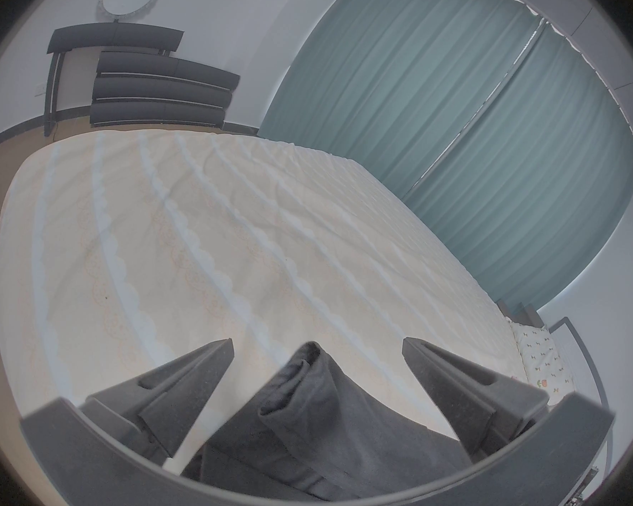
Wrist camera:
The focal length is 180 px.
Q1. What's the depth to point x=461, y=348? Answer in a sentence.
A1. From the look of it, point x=461, y=348 is 12.7 inches from the camera.

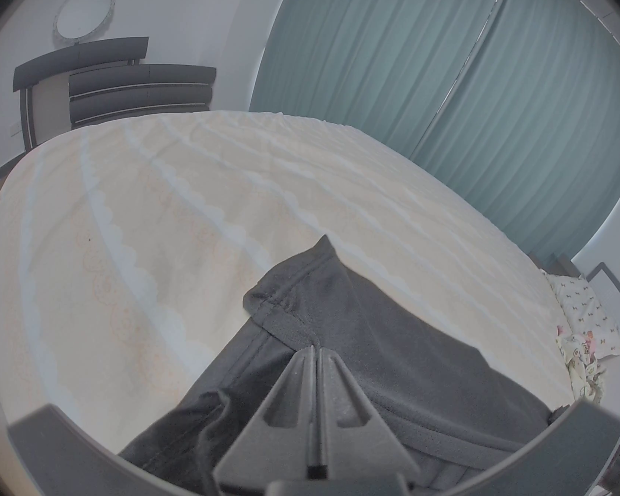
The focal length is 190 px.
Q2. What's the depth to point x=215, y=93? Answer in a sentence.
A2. From the look of it, point x=215, y=93 is 55.6 inches from the camera.

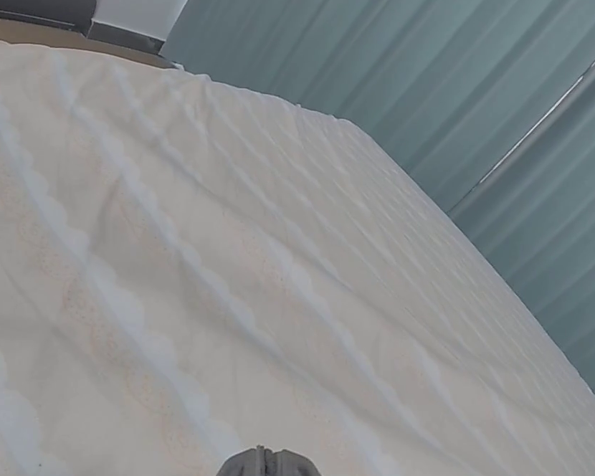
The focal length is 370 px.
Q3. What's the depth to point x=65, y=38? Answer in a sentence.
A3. From the look of it, point x=65, y=38 is 55.3 inches from the camera.

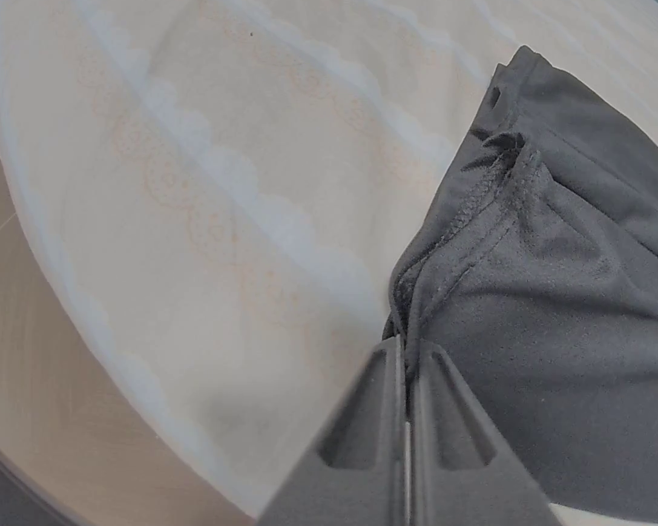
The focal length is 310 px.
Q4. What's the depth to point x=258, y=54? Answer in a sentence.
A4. From the look of it, point x=258, y=54 is 5.5 inches from the camera.

